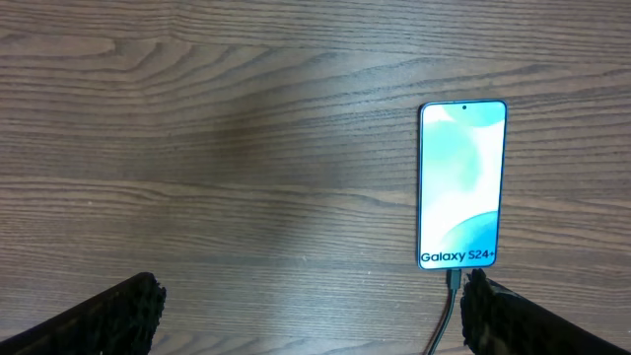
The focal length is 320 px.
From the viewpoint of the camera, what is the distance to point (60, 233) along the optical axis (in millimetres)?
304

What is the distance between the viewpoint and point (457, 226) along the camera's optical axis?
0.298 meters

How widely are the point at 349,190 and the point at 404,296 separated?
12.5 centimetres

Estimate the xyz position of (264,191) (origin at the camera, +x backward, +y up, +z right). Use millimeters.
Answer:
(-297, -12, -48)

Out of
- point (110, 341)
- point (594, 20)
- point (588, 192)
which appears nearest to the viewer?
point (110, 341)

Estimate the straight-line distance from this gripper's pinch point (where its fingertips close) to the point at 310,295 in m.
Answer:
0.241

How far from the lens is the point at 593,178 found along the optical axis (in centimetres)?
29.9

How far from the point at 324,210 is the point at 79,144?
230 millimetres

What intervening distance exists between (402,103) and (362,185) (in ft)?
0.269

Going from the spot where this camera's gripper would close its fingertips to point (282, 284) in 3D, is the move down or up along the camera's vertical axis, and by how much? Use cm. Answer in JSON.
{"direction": "down", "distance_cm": 7.2}

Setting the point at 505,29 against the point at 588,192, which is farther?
the point at 588,192

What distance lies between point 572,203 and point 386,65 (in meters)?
0.223

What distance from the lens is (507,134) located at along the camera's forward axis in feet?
0.948

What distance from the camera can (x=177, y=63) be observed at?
0.272 meters

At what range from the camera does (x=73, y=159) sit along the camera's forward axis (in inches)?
11.36

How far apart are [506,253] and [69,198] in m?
0.423

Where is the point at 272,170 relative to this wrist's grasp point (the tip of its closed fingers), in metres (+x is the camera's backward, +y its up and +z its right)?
(-0.197, 0.041, -0.039)

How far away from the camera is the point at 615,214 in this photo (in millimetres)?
307

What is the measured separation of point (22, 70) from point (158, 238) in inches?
7.22

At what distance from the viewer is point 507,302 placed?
77 mm

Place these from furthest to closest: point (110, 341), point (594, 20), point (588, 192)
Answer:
point (588, 192), point (594, 20), point (110, 341)

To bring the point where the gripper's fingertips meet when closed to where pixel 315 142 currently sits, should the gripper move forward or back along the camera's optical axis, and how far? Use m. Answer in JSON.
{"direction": "forward", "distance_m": 0.193}

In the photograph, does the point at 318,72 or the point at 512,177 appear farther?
the point at 512,177

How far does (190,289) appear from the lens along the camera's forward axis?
1.042 feet

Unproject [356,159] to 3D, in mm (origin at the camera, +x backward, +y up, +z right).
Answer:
(-292, 17, 36)

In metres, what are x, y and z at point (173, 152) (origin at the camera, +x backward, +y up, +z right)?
(-0.288, 0.023, -0.129)

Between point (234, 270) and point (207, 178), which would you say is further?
point (234, 270)
